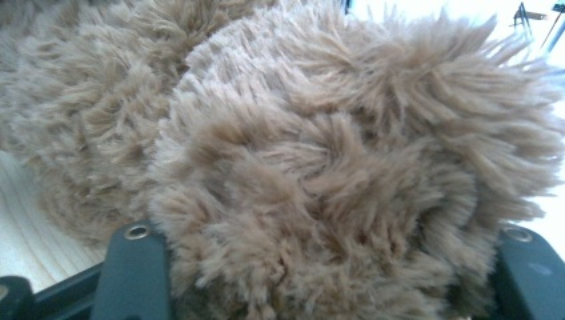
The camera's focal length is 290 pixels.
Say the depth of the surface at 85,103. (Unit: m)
The surface at 85,103 has a depth from the camera of 0.120 metres.
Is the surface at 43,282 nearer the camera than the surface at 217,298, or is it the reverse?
For the surface at 43,282 versus the surface at 217,298, closer to the camera is the surface at 217,298.
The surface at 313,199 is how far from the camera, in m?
The surface at 313,199 is at a depth of 0.070 metres.
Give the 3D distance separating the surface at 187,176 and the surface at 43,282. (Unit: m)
The direct distance between the surface at 187,176 and the surface at 43,282 works out to 0.108 metres.
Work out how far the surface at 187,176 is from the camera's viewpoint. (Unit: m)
From the viewpoint of this photo, the surface at 187,176 is 0.077 metres away.
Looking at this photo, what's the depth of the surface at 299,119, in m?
Measured from the camera, the surface at 299,119 is 0.074 metres away.
